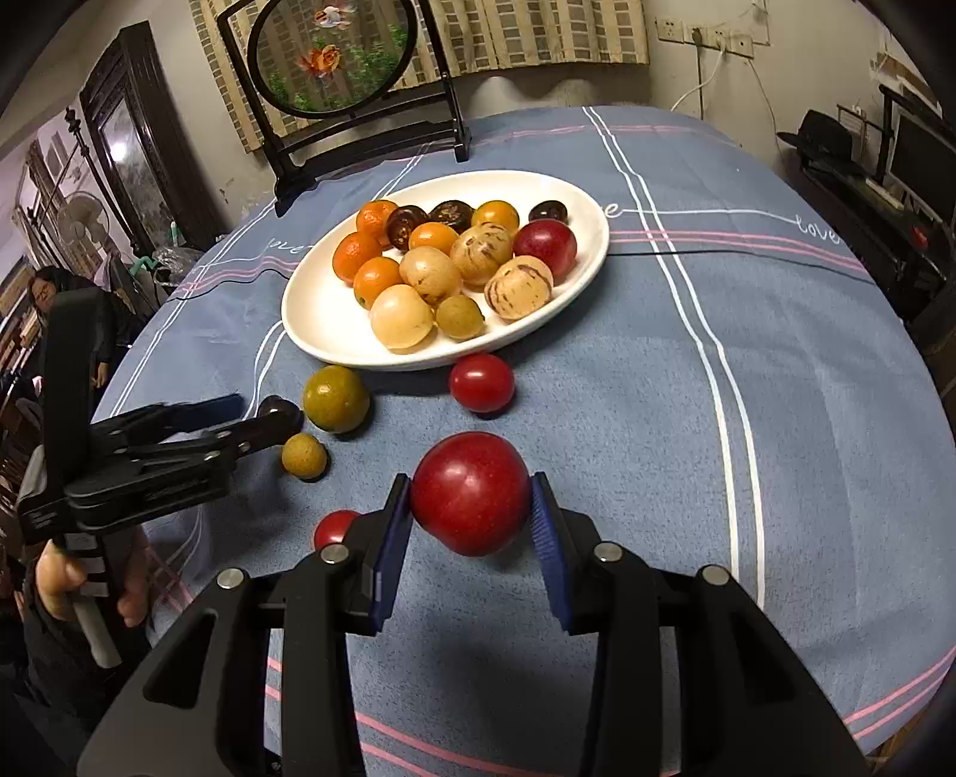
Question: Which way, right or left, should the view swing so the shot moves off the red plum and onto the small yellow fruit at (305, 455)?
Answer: left

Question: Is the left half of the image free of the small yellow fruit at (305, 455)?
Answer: no

